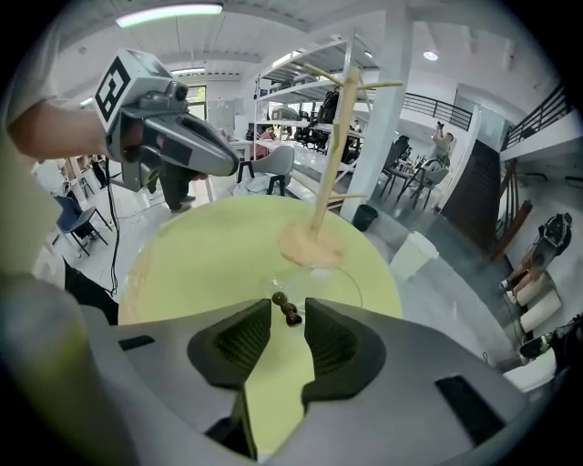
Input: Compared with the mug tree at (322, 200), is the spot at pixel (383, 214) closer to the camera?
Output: no
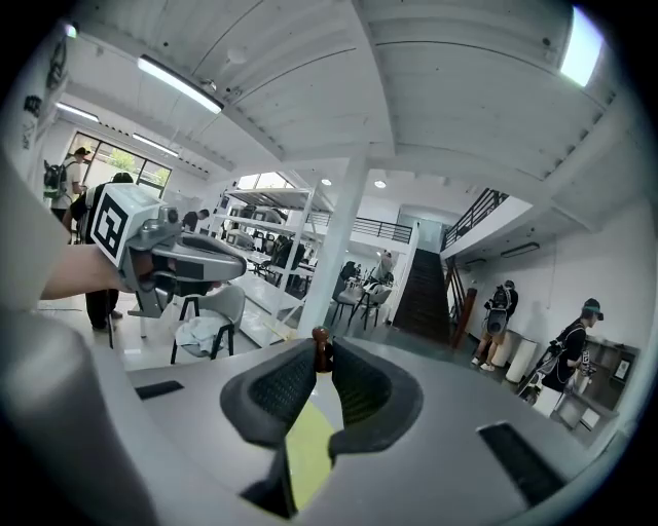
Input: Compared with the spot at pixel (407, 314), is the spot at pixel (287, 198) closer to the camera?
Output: yes
